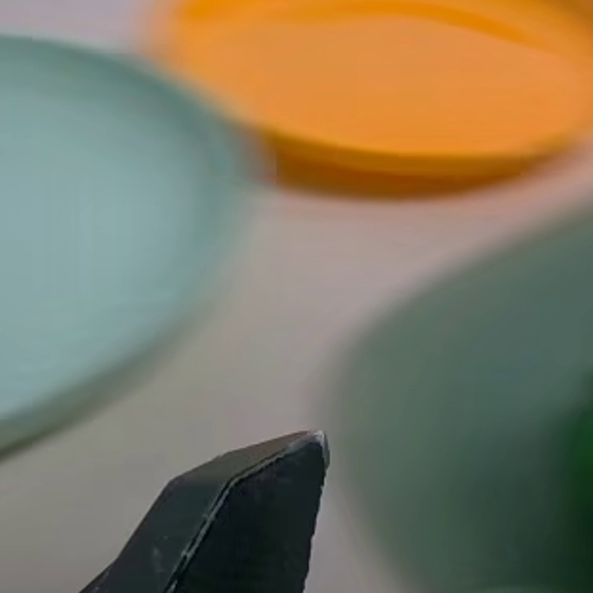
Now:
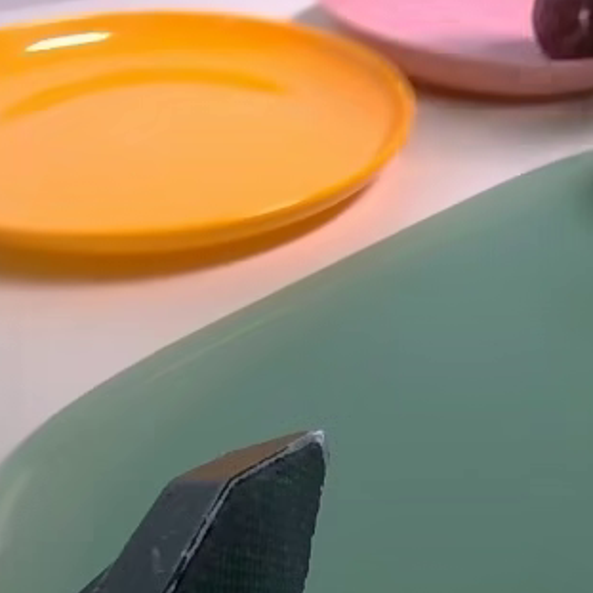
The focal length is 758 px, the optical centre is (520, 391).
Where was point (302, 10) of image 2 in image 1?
out of view
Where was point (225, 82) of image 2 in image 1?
[462, 19]
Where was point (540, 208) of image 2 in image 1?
out of view
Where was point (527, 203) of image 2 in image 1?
out of view
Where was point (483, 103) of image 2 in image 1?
out of view
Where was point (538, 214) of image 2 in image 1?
out of view
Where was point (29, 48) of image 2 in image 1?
out of view
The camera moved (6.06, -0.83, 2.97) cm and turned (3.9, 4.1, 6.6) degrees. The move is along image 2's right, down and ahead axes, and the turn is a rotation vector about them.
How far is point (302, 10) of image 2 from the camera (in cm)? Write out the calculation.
Same point in image 1: out of view, so can't triangulate
Depth ≈ 43.7 cm
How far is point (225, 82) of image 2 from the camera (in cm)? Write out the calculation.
Same point in image 1: (462, 19)
Lens distortion: small
Corrected for the turn = (462, 19) rotated by (-3.9, -4.1, -6.6) degrees = (371, 90)
Parallax in x = 371 - 225 = 146 px
Pixels from centre = 371 - 520 = -149 px
Depth = (focal length × move right - pixels from centre × move ahead) / parallax = (758 × 6.06 - (-149) × 2.97) / 146 = (4593.48 - (-442.53)) / 146 = 5036.01 / 146 = 34.5 cm
